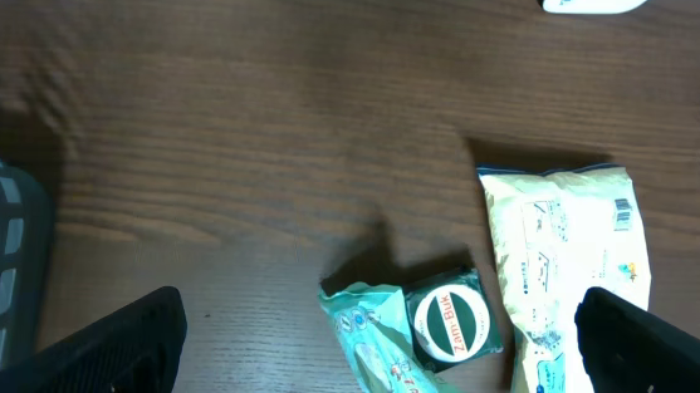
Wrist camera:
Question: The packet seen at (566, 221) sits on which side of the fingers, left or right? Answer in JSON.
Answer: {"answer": "right"}

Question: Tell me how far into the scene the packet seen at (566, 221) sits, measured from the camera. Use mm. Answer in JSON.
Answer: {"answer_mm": 276}

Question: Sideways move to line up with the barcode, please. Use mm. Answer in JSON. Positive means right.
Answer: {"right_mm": 177}

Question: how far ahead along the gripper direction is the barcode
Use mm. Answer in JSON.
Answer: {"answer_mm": 182}

